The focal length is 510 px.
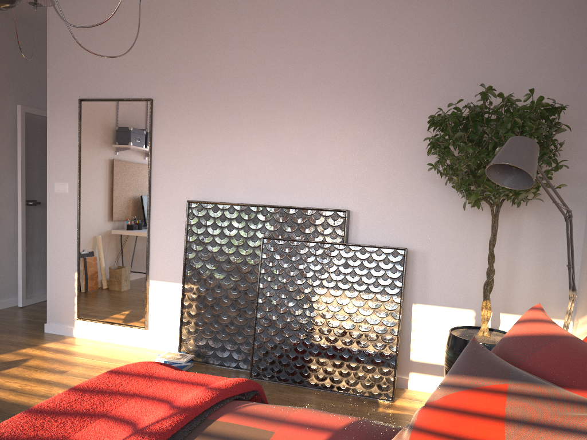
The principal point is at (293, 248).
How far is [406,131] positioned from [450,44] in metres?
0.61

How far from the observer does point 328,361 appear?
137 inches

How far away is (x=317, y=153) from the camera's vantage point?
12.0ft

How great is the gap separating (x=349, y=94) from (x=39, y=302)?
13.6 ft

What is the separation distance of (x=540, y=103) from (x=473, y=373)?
1.78 m

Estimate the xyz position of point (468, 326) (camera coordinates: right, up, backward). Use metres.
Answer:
(1.13, -0.50, -3.27)

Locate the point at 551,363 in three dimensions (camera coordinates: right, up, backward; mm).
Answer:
(737, -331, -1451)

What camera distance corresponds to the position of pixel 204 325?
12.7 feet

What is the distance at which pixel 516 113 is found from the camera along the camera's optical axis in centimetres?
261

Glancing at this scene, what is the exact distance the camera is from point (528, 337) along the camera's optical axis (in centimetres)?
164

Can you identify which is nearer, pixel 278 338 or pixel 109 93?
pixel 278 338

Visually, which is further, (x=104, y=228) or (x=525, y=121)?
(x=104, y=228)

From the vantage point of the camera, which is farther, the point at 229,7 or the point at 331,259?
the point at 229,7

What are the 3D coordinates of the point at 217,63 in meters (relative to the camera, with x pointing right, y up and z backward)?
(-0.57, 1.39, -3.81)

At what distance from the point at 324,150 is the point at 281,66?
2.27ft

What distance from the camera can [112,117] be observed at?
4.10m

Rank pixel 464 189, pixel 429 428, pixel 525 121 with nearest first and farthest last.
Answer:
pixel 429 428
pixel 525 121
pixel 464 189

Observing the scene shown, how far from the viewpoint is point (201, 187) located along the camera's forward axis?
3.94 metres

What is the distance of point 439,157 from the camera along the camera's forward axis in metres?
2.88

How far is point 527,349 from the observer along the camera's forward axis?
62.2 inches

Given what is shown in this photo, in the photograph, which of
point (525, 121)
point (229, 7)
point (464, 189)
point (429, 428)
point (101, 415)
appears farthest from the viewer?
point (229, 7)

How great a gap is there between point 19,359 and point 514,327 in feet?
11.5

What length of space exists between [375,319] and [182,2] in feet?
9.05
